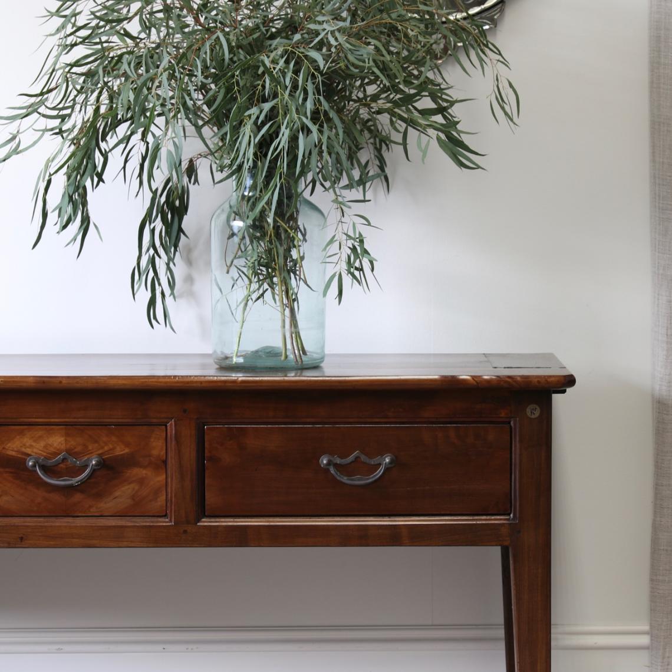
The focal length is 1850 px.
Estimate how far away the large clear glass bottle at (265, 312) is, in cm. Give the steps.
Edges: (232, 198), (232, 369)
True size ≈ 26.9 cm
Apparent size = 369 - 198 = 171 px
Depth = focal length · true size / apparent size = 1850 · 26.9 / 171 = 291.0 cm
